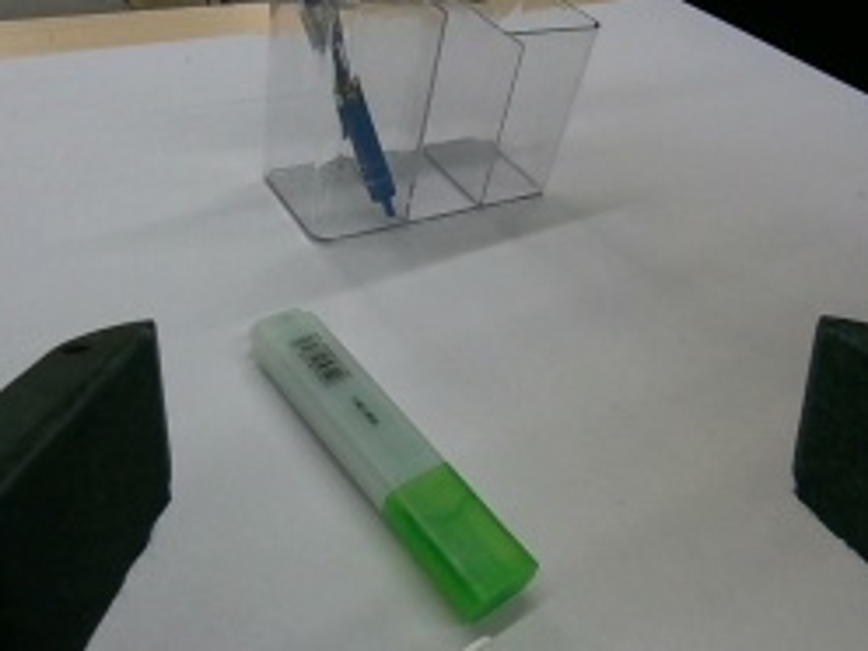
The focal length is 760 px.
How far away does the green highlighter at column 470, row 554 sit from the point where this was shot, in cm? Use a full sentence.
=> Looking through the camera, the green highlighter at column 470, row 554 is about 20.1 centimetres away.
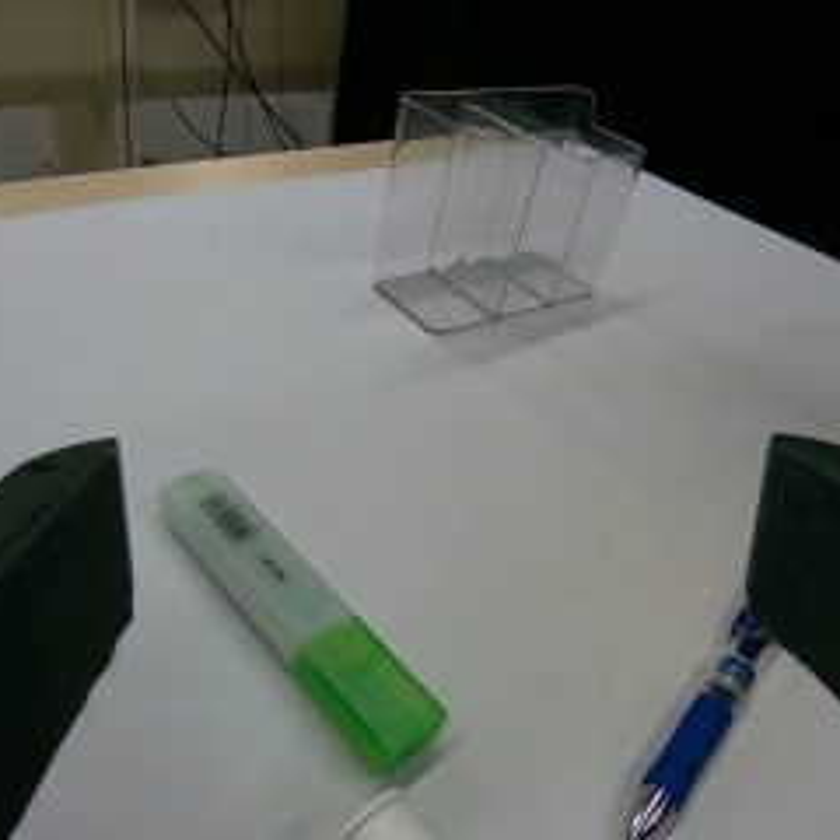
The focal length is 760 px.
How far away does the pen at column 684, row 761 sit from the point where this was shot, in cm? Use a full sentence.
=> Looking through the camera, the pen at column 684, row 761 is about 20.7 centimetres away.
